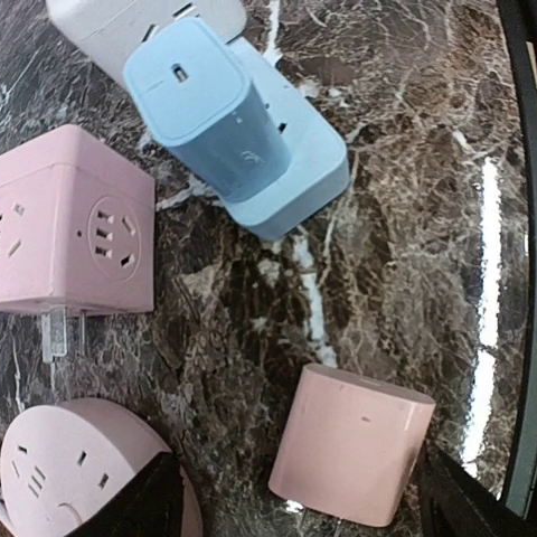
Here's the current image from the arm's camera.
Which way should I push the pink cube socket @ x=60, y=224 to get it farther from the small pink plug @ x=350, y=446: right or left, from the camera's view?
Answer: left
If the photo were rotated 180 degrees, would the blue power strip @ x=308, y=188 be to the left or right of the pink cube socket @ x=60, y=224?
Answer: left
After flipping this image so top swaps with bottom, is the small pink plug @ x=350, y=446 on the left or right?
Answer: right
